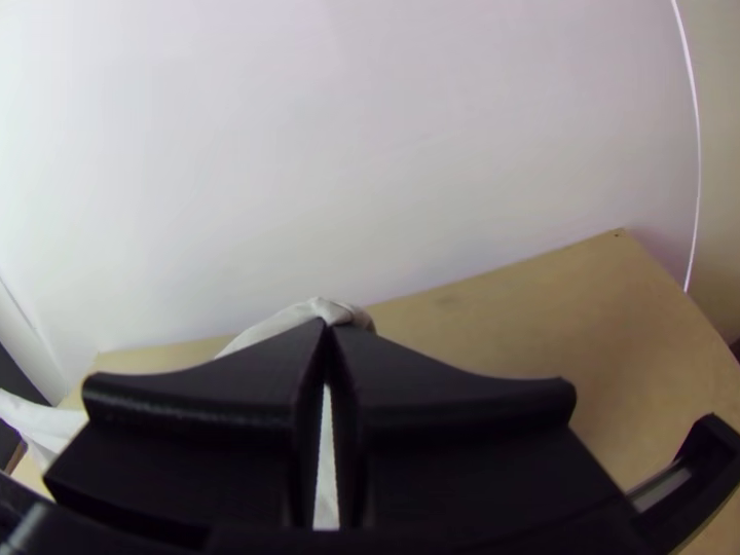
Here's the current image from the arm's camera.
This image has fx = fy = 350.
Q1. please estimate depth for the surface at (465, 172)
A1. 18.6 in

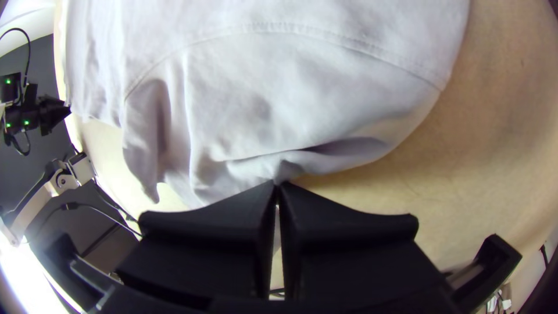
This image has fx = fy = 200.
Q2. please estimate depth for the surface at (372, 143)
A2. 3.1 in

